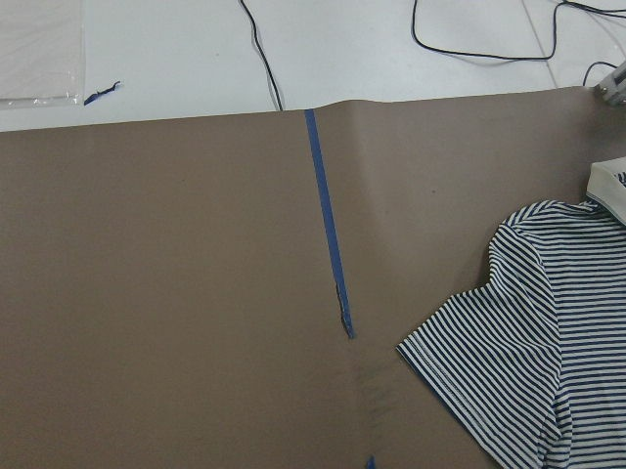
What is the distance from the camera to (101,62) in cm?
61.3

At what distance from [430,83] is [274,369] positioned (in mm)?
470

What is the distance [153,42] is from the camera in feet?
2.068

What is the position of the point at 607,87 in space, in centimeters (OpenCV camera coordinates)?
(35.3, -18.0, 54.3)

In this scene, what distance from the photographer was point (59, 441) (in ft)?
1.251

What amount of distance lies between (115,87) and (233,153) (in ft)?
0.800

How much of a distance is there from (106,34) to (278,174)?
1.185 feet

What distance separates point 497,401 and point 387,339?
0.118m

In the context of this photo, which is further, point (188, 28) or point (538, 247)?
point (188, 28)

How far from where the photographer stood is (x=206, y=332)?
1.382 feet

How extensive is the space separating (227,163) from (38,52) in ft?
1.158

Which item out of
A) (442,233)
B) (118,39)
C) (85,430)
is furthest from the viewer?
(118,39)

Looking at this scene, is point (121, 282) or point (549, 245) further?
point (549, 245)

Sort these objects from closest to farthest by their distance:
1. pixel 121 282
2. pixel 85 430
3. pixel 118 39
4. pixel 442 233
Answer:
1. pixel 85 430
2. pixel 121 282
3. pixel 442 233
4. pixel 118 39

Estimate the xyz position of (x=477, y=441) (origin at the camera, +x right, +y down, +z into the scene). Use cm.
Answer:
(15.0, 18.7, 41.6)

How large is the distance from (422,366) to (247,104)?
40.4 cm

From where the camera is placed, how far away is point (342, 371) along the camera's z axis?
423mm

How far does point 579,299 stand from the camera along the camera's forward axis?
18.41 inches

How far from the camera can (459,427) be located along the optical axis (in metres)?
0.419

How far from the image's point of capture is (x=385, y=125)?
507mm

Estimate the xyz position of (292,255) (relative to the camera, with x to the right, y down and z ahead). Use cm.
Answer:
(-2.0, 1.8, 45.2)

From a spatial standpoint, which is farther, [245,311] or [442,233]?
[442,233]

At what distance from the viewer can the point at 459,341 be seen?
442 mm
